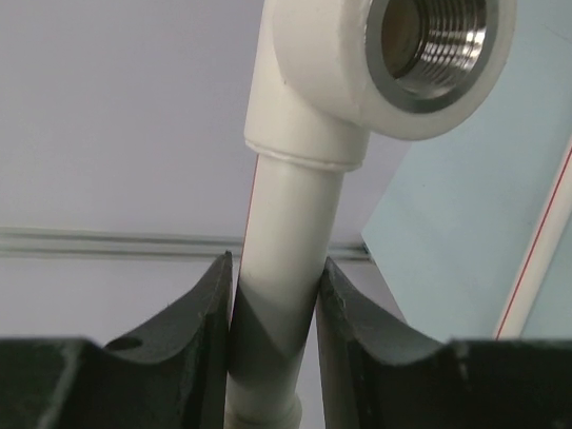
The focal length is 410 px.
Prompt: distance from camera to pixel (533, 249)?
a) 30.9 cm b) 44.9 cm
Response: b

Prompt: Assess if pixel (234, 128) is at a larger distance from the camera than pixel (352, 30).
a) Yes b) No
Response: a

Prompt: i need the depth for pixel (464, 270)
a) 55.0 cm b) 136.3 cm c) 86.6 cm
Response: a

Prompt: What is the direct line distance between pixel (464, 270) and pixel (234, 128)?
a) 36.7 cm b) 55.9 cm
Response: a

Prompt: How much farther from the viewer is pixel (228, 155) than pixel (347, 26)?
a) 25.8 cm b) 52.4 cm
Response: b

Prompt: Give the depth of pixel (459, 93) relative to the camera.
a) 5.7 cm b) 9.0 cm c) 3.6 cm d) 14.4 cm
Response: b

